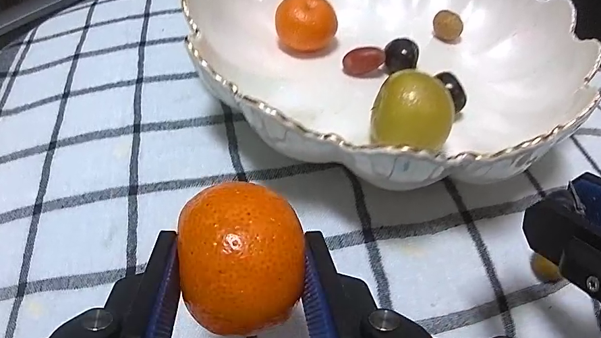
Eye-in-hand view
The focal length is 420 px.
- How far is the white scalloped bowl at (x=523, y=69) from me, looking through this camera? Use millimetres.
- 255 mm
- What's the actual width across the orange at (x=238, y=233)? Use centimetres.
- 3.3 cm
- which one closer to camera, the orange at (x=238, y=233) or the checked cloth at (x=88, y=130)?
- the orange
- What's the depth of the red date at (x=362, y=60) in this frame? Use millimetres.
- 272 mm
